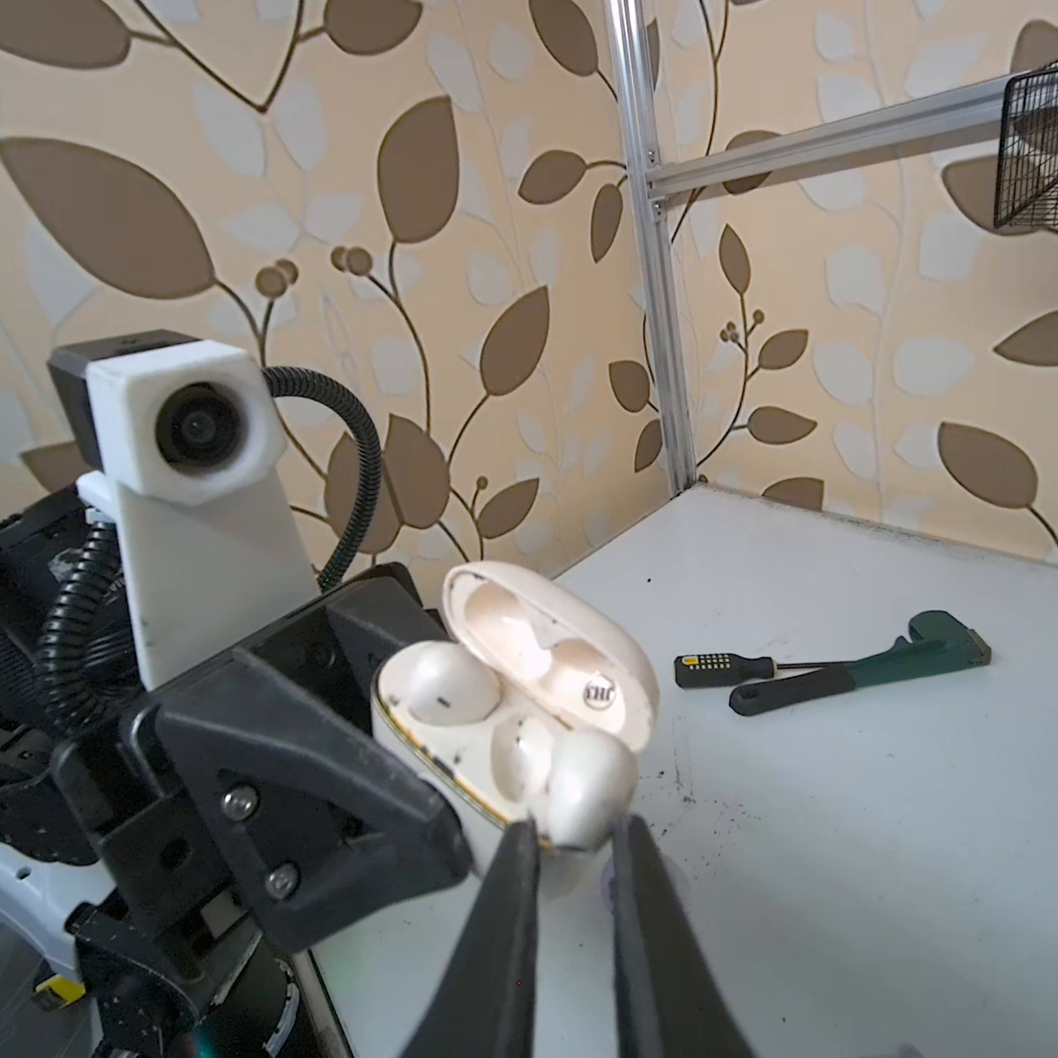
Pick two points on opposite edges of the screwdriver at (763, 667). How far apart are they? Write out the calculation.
Physical size ≈ 14.0 cm
Opposite edges: (675, 672), (829, 664)
Apparent size = √((829 - 675)² + (672 - 664)²) = 154 px
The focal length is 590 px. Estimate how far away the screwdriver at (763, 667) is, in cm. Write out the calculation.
Depth = focal length × physical size / apparent size = 590 × 14.0 / 154 = 53.6 cm
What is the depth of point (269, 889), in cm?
14.0
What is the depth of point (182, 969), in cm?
14.8
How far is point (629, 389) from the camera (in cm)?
91.1
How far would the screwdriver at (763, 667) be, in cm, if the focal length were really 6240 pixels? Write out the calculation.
Depth = focal length × physical size / apparent size = 6240 × 14.0 / 154 = 567.3 cm
